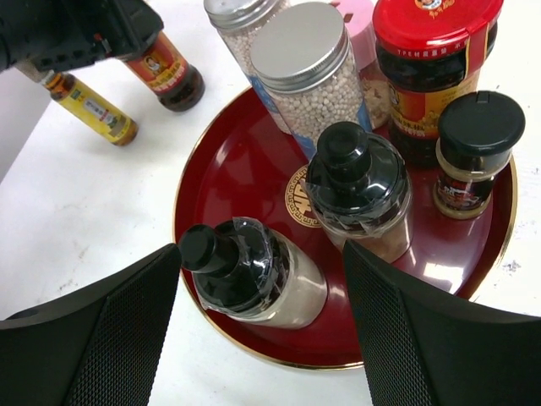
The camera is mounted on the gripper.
Which one's further back, the black-capped bottle at [254, 276] or the dark red plate at [254, 152]? Answer: dark red plate
Along the viewing direction, how far away is the small black-capped jar at [473, 152]? Answer in cm. Answer: 17.5
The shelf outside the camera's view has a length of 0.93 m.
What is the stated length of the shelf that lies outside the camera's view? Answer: 0.93 m
Find the distance between the point at [257, 145] and the dark red plate at [254, 152]. Answer in cm. Answer: 0.9
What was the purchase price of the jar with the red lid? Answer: The price of the jar cannot be determined from the photo.
What is the distance between the black-capped bottle at [254, 276] and the small black-capped jar at [473, 152], measured point to point? Answer in cm. Answer: 13.5
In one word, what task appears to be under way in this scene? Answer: Organizing
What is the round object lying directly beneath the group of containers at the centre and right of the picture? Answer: It is a dark red plate or tray with a gold-coloured rim.
